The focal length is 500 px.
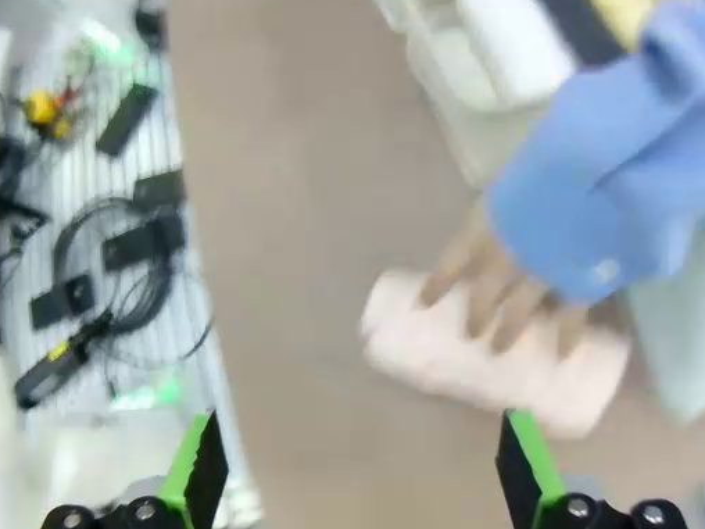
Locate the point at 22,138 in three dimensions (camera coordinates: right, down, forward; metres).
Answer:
(-0.665, -0.263, 0.844)

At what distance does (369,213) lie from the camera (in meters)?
0.518

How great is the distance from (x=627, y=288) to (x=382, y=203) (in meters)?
0.258

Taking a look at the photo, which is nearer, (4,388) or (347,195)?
(4,388)

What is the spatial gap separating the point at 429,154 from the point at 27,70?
3.237 ft

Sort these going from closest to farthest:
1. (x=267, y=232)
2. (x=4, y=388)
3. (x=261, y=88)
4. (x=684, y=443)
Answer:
(x=4, y=388) < (x=684, y=443) < (x=267, y=232) < (x=261, y=88)

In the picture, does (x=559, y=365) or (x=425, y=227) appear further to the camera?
(x=425, y=227)

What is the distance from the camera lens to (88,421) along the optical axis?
1.621 ft

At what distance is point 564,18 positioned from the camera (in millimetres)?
442

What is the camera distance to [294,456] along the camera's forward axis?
18.71 inches

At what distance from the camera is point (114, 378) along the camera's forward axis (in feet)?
2.230

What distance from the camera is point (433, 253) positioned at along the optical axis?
49.3cm

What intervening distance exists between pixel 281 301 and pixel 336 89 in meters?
0.254

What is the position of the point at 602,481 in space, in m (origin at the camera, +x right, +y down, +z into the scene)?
(0.238, 0.202, 0.404)

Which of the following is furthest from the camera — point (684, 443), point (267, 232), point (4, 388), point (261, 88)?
point (261, 88)

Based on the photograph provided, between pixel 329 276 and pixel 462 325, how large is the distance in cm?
16.6

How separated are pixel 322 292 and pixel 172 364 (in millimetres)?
310

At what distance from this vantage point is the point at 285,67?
588 mm

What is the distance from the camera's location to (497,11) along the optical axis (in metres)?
0.452

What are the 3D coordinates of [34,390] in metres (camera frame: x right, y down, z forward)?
(-0.522, 0.201, 0.690)

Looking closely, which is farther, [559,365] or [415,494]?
[415,494]

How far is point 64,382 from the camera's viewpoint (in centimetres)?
69.4

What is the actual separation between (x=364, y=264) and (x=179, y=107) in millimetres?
330
